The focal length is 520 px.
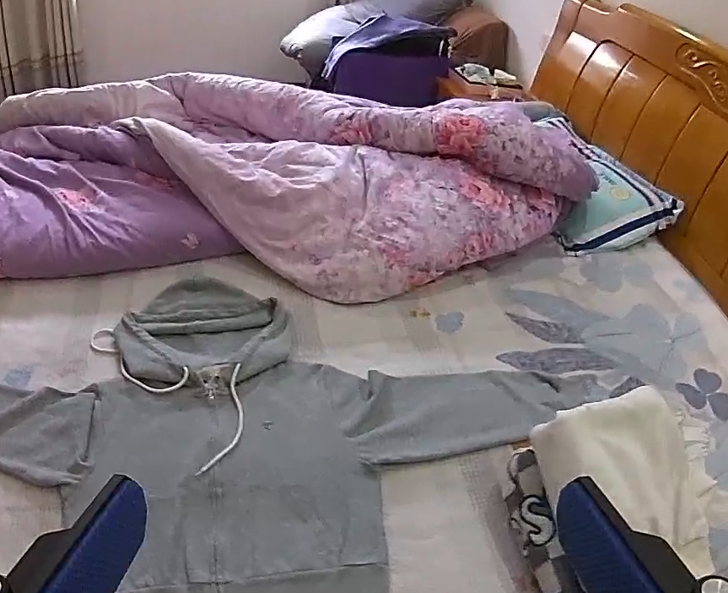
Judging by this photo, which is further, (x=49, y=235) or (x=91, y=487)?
(x=49, y=235)

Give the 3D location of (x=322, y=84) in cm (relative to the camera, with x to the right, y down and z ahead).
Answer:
(-20.1, -106.9, 244.7)

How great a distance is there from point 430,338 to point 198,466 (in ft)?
1.616

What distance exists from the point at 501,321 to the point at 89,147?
110.2 cm

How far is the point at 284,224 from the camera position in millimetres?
1049

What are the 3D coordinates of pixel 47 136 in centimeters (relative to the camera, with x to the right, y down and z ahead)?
(-88.1, -46.8, 121.3)

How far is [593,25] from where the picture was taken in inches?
62.45

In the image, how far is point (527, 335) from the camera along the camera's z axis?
3.323ft

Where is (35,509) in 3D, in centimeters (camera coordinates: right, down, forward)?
(-48.3, 30.4, 59.9)

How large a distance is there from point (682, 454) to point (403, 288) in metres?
0.620

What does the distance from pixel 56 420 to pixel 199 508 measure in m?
0.294

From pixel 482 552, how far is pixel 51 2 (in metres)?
3.421

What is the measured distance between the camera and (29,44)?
2.462 metres

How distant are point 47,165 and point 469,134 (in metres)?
1.057

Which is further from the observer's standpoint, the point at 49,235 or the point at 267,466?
the point at 49,235

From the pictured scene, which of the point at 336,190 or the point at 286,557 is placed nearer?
the point at 286,557

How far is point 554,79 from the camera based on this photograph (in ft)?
5.846

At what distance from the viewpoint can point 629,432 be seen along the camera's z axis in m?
0.656

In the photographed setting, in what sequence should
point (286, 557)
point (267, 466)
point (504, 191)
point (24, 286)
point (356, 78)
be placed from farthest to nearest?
1. point (356, 78)
2. point (504, 191)
3. point (24, 286)
4. point (267, 466)
5. point (286, 557)

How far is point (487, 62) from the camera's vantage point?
2.383 m

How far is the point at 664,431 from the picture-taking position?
658 mm

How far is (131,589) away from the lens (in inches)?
21.24

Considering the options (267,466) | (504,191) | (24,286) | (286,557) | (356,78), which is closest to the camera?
(286,557)
